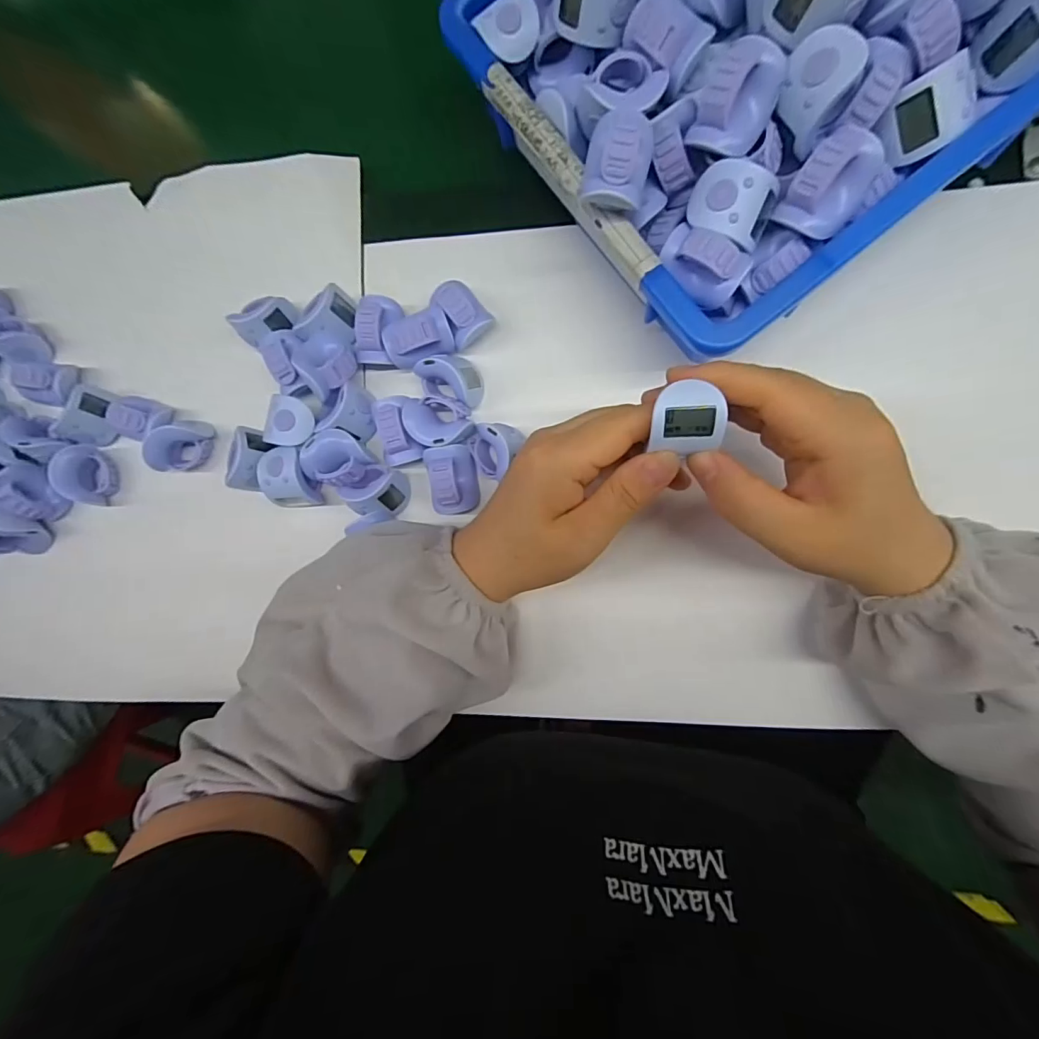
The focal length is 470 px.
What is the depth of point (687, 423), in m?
0.194
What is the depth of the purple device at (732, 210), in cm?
22.4
